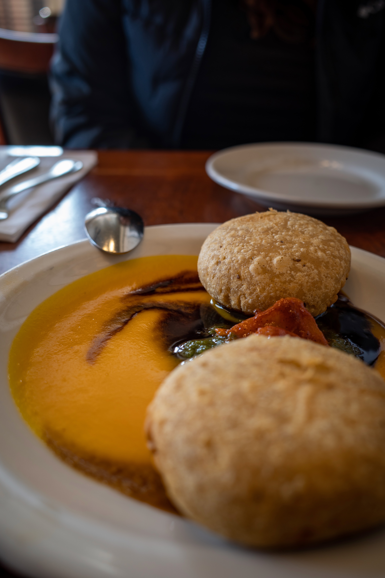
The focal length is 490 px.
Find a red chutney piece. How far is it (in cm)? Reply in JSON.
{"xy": [280, 322], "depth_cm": 23.4}
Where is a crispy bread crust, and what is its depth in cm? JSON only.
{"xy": [274, 261], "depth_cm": 25.2}
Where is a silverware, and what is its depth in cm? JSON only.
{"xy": [113, 227], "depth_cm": 31.1}
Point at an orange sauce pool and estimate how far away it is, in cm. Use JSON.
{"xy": [102, 380], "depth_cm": 21.9}
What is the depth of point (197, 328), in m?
0.254
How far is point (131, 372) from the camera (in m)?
0.224
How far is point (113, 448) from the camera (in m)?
0.191
